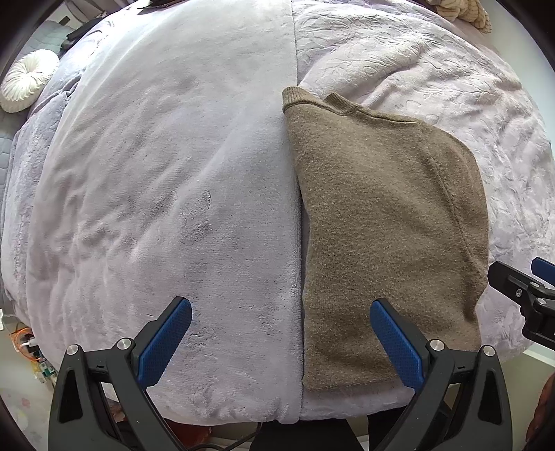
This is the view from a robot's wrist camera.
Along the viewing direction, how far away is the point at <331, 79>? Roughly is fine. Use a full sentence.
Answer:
The picture puts the point at <331, 79> at a depth of 208 mm.
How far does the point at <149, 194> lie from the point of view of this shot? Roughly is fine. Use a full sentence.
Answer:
Along the camera's viewing axis, the point at <149, 194> is 218 mm out.
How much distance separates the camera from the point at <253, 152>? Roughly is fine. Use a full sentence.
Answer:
The range from the camera to the point at <253, 152> is 211 mm.
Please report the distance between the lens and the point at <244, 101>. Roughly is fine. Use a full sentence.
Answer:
The z-distance from the camera to the point at <244, 101> is 218 mm.
